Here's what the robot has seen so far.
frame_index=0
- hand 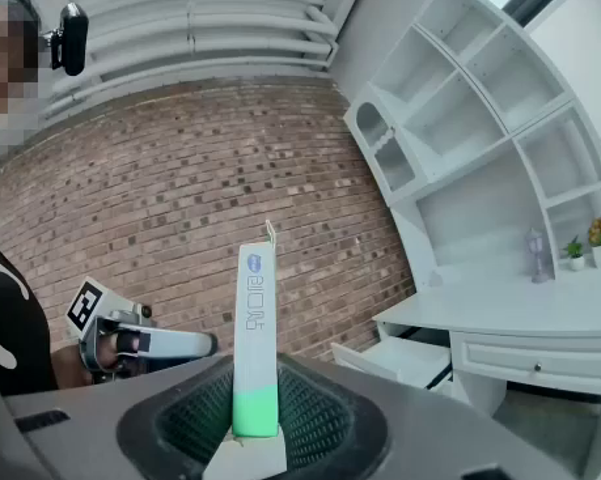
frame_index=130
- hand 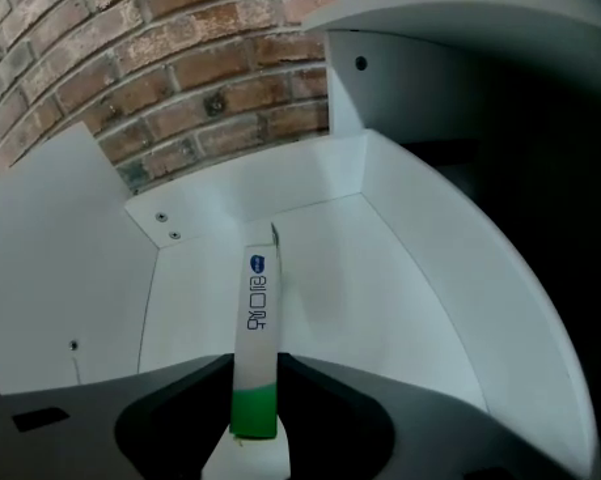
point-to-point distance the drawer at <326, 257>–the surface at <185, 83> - 12 inches.
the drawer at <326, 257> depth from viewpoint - 8 inches.
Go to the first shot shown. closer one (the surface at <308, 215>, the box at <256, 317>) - The box at <256, 317>.
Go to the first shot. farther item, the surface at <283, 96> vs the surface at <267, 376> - The surface at <283, 96>.
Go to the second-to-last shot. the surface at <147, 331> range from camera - 6 inches.
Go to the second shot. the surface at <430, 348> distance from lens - 6 inches.
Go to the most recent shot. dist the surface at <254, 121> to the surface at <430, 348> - 15 inches.
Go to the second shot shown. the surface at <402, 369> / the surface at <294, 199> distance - 8 inches.
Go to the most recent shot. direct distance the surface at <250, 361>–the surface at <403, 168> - 8 inches.
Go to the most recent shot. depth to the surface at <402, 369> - 5 inches.
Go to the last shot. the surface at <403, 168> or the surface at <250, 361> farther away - The surface at <403, 168>.
